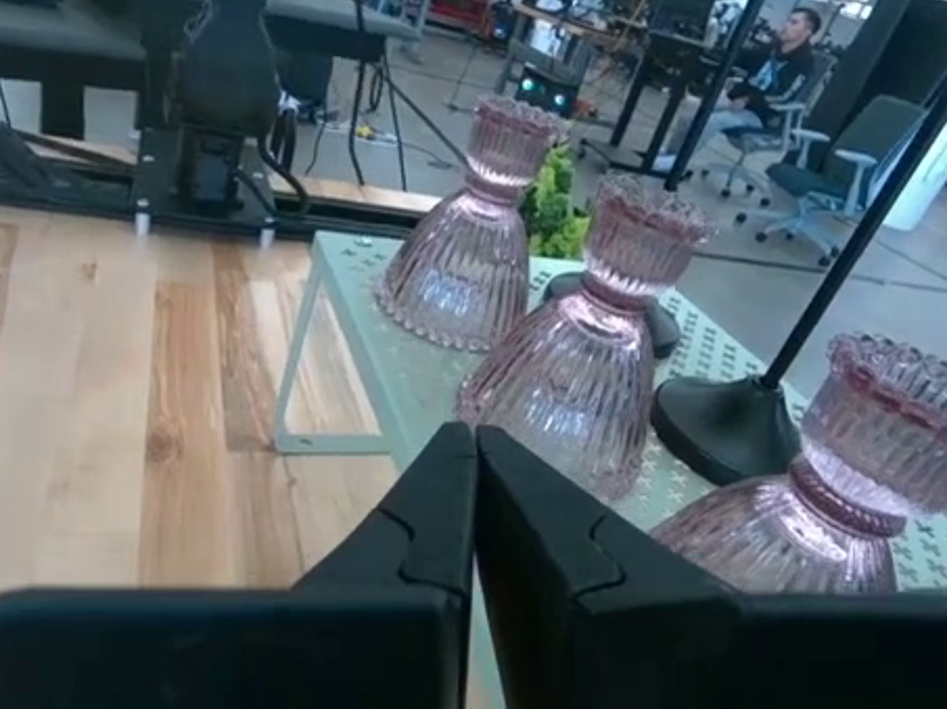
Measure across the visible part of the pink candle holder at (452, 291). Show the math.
Actual span: about 9.8 cm
Edge pixels: (428, 338), (551, 115)
Span in the image = sqrt((551 - 428)^2 + (338 - 115)^2) = 255 px
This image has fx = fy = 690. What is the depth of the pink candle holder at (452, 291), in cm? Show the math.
Depth = focal length * actual span / span in the image = 690 * 9.8 / 255 = 26.5 cm
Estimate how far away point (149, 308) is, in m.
0.491
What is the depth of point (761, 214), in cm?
474.1
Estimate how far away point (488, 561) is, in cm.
8.9
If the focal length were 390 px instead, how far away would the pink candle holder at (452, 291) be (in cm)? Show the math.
Depth = focal length * actual span / span in the image = 390 * 9.8 / 255 = 15.0 cm
